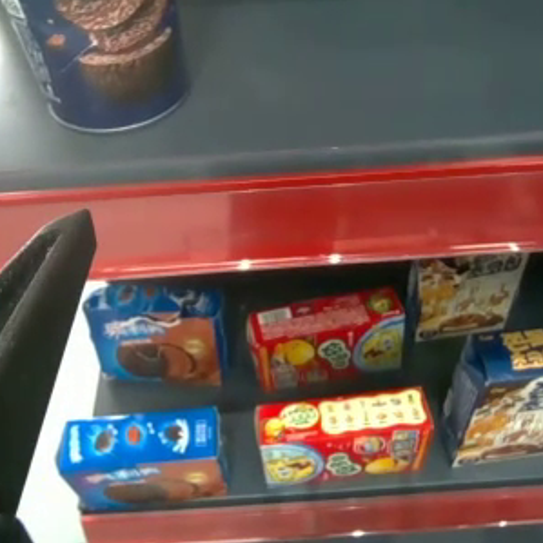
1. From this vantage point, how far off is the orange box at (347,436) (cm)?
Roughly 49.7 cm
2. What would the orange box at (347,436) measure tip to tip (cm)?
Roughly 14.8 cm
